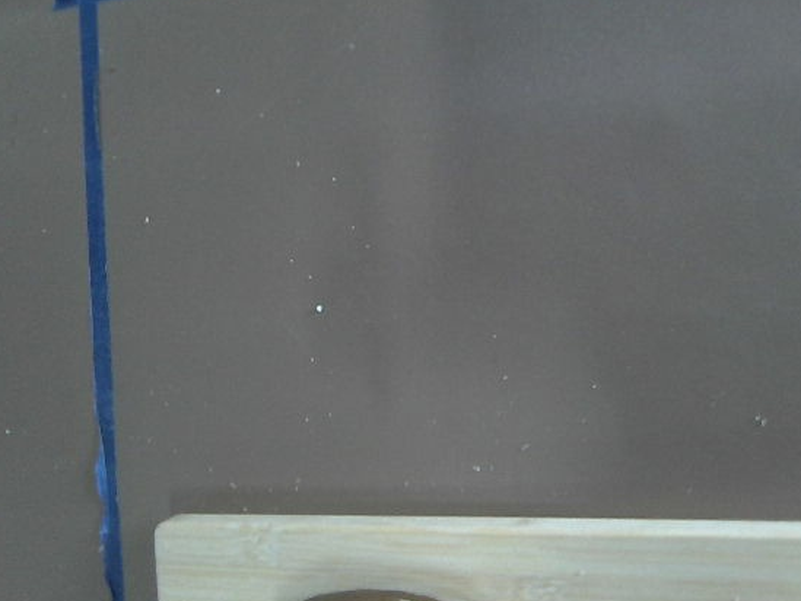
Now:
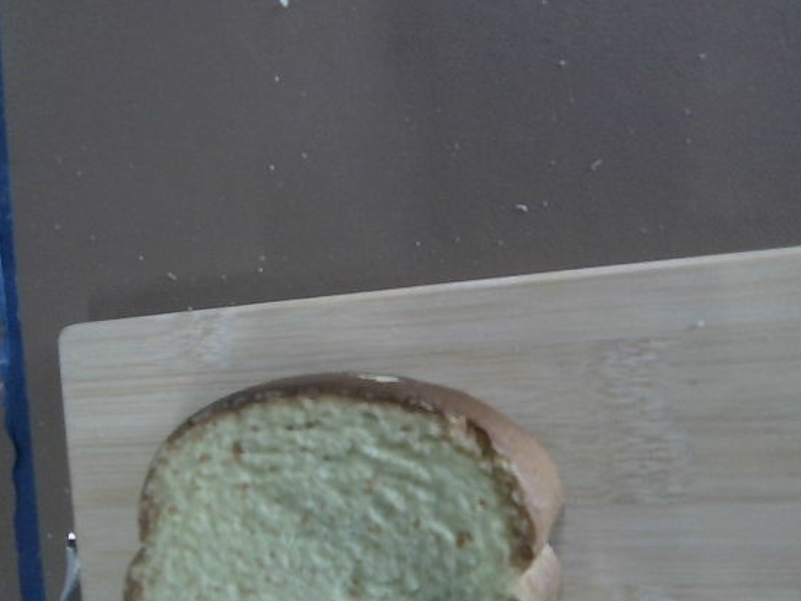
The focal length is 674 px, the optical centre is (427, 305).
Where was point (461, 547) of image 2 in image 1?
out of view
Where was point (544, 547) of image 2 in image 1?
out of view
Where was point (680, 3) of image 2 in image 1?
[652, 265]
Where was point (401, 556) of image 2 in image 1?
out of view
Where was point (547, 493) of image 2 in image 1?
out of view
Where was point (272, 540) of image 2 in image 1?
out of view
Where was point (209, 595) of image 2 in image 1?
out of view
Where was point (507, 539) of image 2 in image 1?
out of view
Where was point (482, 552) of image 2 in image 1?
out of view
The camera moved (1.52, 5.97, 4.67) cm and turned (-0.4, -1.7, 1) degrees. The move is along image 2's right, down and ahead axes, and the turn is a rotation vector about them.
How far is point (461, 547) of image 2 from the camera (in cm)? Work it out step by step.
Match in image 1: out of view, so can't triangulate
Depth by eye ~ 13.6 cm
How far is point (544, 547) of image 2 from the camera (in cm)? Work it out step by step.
Match in image 1: out of view, so can't triangulate
Depth by eye ~ 13.9 cm
